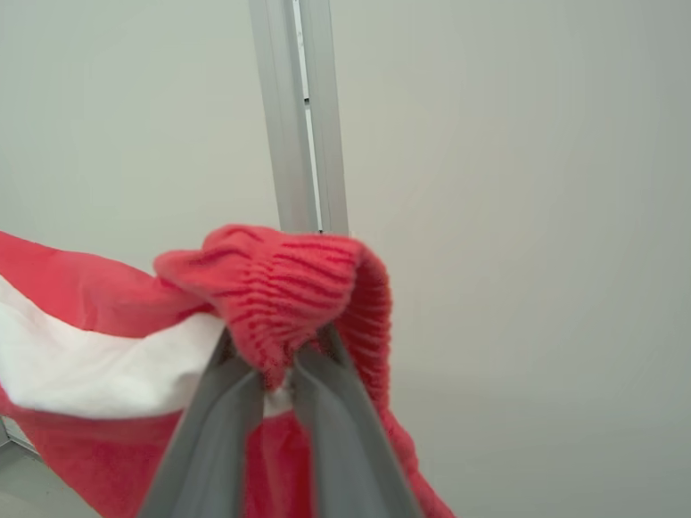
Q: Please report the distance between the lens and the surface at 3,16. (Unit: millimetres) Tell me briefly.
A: The distance between the lens and the surface at 3,16 is 542 millimetres.
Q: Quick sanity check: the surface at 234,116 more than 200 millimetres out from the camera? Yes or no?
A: Yes.
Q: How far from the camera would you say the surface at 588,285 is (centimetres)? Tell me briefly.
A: Looking through the camera, the surface at 588,285 is about 37.0 centimetres away.
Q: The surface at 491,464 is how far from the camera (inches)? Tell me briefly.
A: The surface at 491,464 appears at a camera distance of 17.4 inches.
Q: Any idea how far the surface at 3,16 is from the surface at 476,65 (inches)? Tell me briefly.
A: Straight-line distance, the surface at 3,16 to the surface at 476,65: 25.3 inches.
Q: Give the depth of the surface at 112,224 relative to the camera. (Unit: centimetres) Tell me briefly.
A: The distance from the camera to the surface at 112,224 is 56.7 centimetres.
